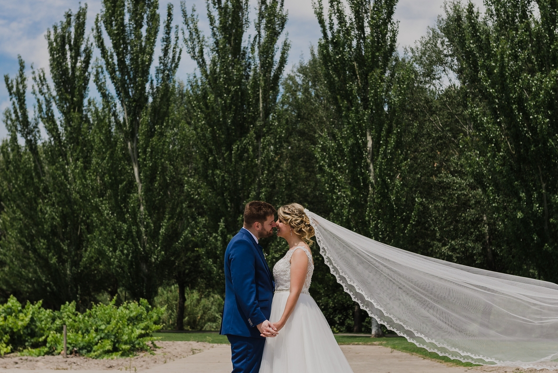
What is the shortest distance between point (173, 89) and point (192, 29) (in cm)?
272

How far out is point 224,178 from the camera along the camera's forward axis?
2535cm

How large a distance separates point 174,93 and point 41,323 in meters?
15.8

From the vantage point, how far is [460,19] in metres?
24.8

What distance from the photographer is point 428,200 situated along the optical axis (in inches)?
1178

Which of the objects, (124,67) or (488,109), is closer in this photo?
(488,109)

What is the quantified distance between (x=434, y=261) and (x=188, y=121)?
76.3ft

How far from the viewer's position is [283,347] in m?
5.76

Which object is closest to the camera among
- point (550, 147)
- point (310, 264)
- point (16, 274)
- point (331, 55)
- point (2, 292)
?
point (310, 264)

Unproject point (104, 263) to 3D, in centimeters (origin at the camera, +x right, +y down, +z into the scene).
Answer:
(-630, 278, 2690)

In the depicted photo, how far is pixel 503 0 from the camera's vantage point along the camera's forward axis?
67.5 ft

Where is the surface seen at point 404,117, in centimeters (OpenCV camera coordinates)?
(472, -257, 2735)

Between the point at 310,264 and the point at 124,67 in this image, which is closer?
the point at 310,264

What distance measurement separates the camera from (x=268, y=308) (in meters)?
5.87

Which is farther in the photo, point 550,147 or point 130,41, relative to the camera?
point 130,41

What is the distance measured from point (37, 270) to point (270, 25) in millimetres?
13832

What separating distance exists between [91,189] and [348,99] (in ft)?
33.5

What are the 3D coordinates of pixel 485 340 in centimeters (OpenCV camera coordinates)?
(175, 130, 614)

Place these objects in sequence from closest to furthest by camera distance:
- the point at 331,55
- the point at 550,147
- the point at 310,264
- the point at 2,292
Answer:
the point at 310,264, the point at 550,147, the point at 331,55, the point at 2,292

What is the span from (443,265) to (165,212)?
21240mm

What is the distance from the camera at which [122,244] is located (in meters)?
26.3

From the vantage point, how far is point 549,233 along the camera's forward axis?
63.5 ft

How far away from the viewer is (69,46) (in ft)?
101
